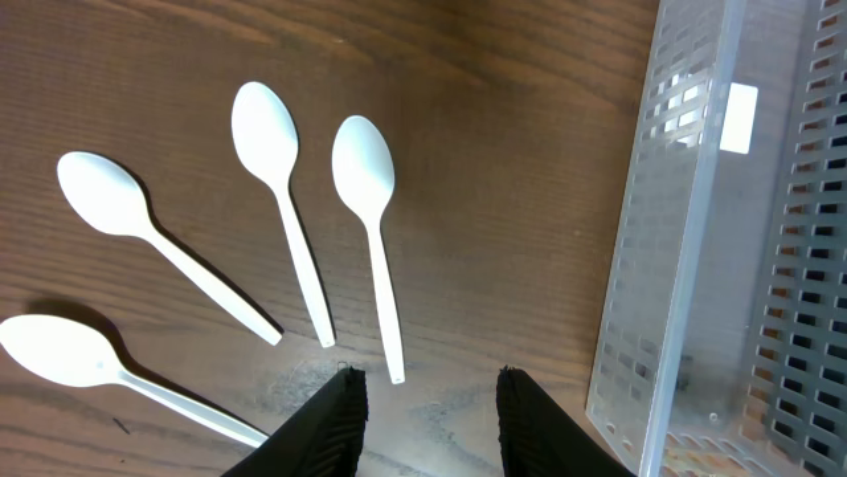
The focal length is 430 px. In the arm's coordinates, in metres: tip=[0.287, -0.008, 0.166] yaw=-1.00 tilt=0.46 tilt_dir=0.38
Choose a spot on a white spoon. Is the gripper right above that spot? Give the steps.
White spoon: pixel (60, 349)
Spot straight below the gripper: (398, 290)
Error right in the image ≈ -0.199 m
Error up in the image ≈ -0.033 m
Image right, in the arm's axes = (cos(yaw), sin(yaw)) = (cos(-1.00), sin(-1.00)) = (0.540, -0.841)
Image up, in the arm's axes = (-sin(yaw), cos(yaw)) = (0.841, 0.540)
Move = error right * image right + error up * image up = -0.199 * (0.540, -0.841) + (-0.033) * (0.841, 0.540) = (-0.135, 0.150) m
Target = tip + move = (0.287, -0.008) + (-0.135, 0.150) = (0.152, 0.142) m
Length of the move = sqrt((-0.135)^2 + 0.150^2) = 0.202 m
Lined up (within 0.02 m)? 0.202 >= 0.02, so no
